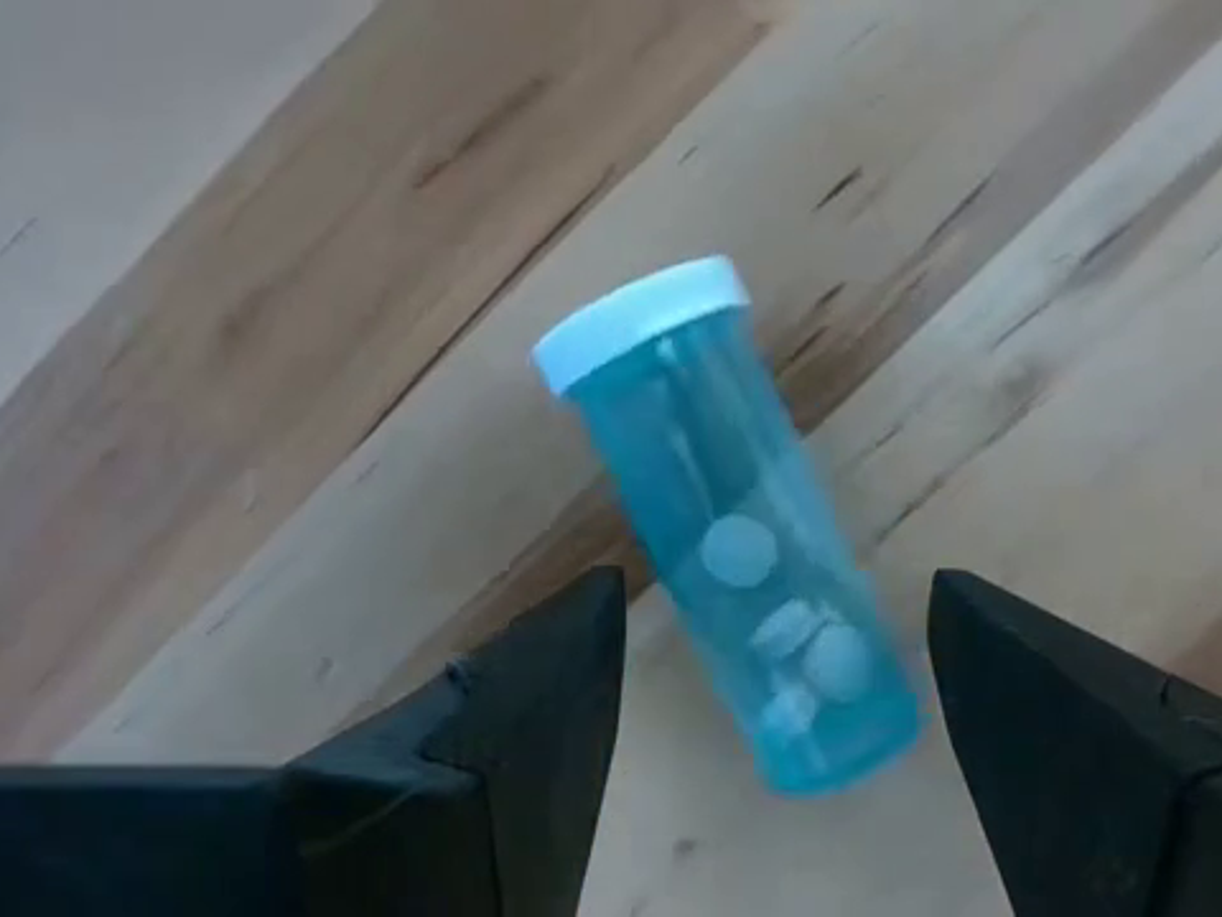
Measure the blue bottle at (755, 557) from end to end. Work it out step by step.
Real size ≈ 6.7 cm
Edge pixels: (621, 289), (864, 774)
Apparent size = sqrt((864 - 621)^2 + (774 - 289)^2) = 542 px
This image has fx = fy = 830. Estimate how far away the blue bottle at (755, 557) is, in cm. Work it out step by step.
Distance from the camera = focal length * real size / apparent size = 830 * 6.7 / 542 = 10.3 cm
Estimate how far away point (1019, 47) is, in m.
0.12
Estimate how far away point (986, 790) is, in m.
0.09
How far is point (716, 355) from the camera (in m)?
0.10
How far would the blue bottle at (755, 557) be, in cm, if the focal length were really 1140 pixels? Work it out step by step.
Distance from the camera = focal length * real size / apparent size = 1140 * 6.7 / 542 = 14.1 cm
